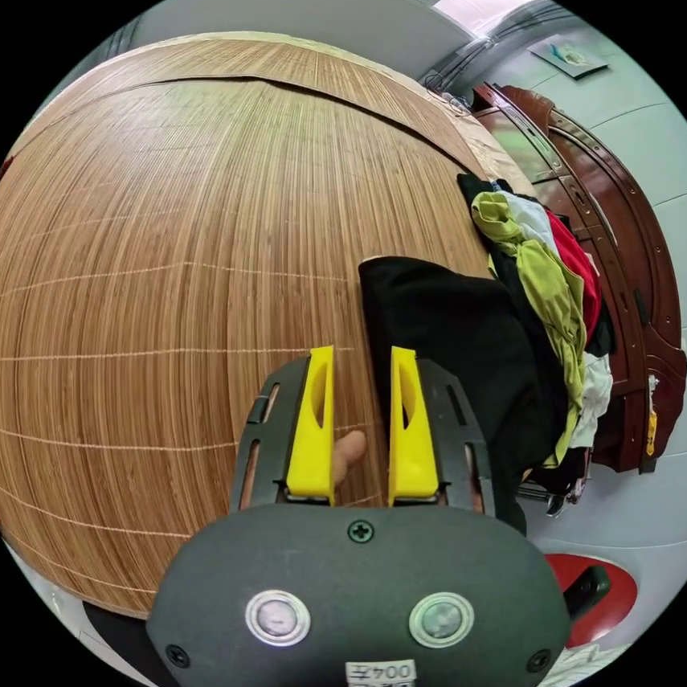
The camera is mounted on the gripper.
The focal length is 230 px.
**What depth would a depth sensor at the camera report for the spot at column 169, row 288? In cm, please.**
16.2

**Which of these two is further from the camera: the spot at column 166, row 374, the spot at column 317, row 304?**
spot at column 317, row 304

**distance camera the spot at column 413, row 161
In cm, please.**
37.8

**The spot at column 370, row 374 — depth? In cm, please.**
22.4

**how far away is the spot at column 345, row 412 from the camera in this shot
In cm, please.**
20.5

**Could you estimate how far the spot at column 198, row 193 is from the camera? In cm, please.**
18.7

